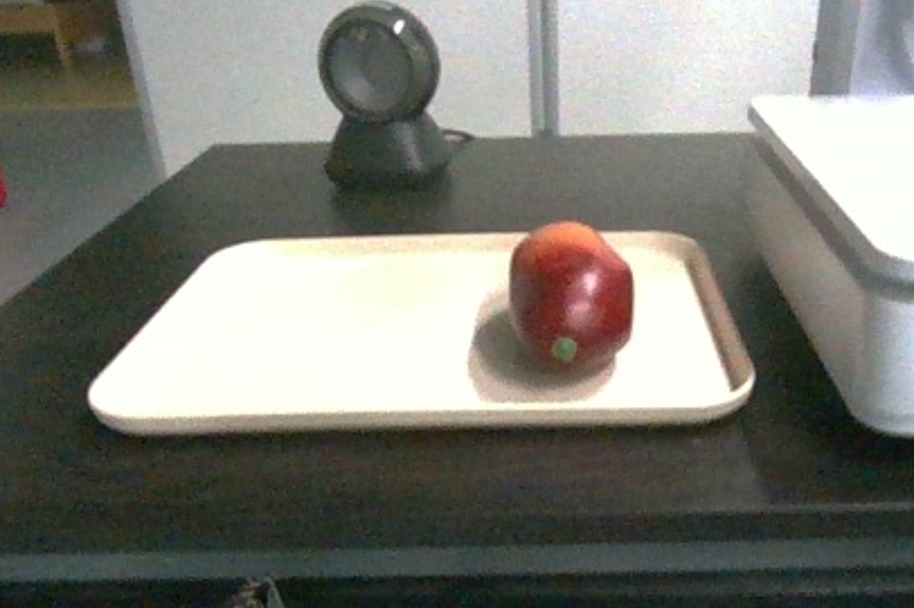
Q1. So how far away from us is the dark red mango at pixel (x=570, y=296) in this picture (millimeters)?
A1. around 405 millimeters

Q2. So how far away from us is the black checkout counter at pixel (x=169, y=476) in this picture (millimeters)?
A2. around 373 millimeters

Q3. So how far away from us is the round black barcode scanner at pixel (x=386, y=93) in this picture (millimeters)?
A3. around 701 millimeters

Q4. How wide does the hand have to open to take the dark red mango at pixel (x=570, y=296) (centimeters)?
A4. around 5.7 centimeters

